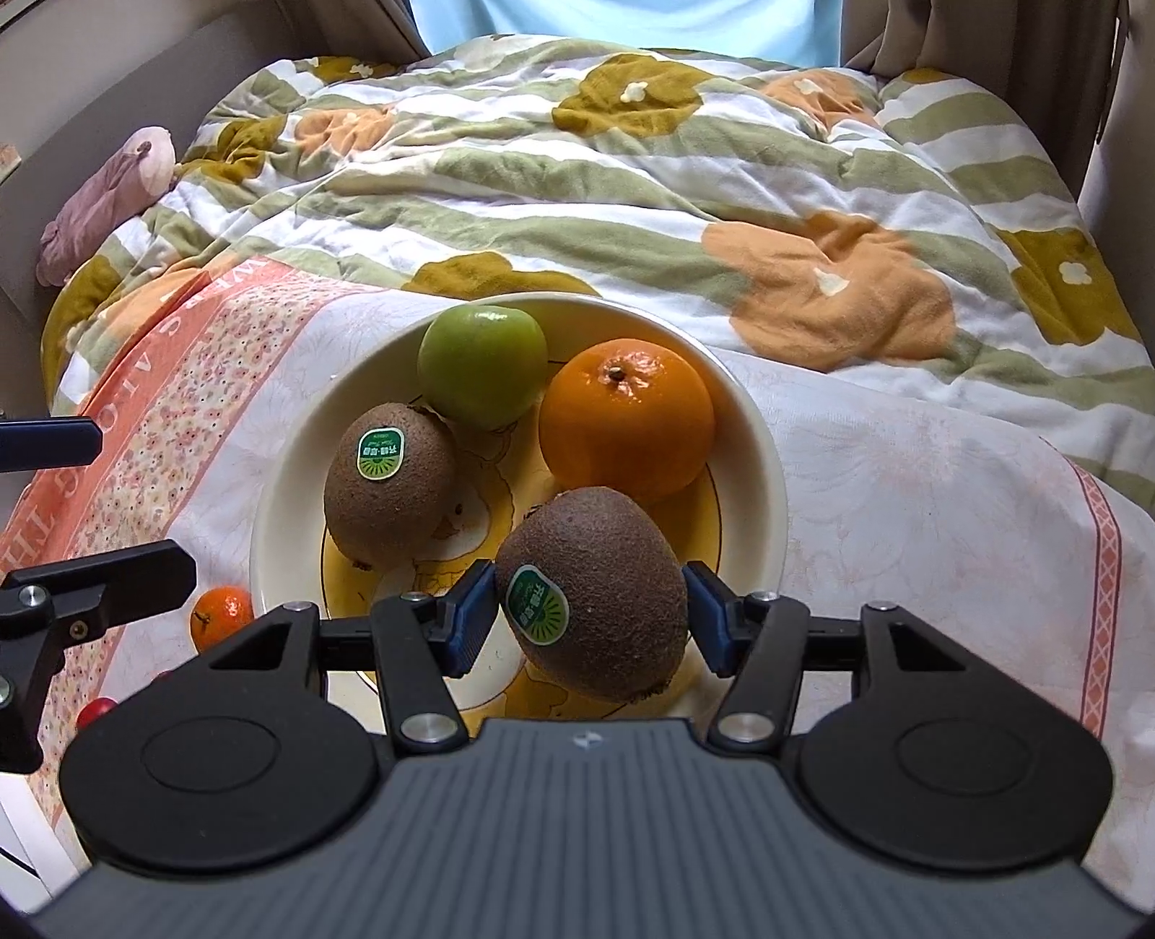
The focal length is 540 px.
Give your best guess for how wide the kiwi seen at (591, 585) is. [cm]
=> 4.4 cm
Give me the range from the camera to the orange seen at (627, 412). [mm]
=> 171 mm
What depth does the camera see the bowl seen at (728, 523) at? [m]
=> 0.189 m
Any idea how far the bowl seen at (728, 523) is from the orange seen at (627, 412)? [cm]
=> 5.7 cm
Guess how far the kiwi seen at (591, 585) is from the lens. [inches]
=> 4.7 in
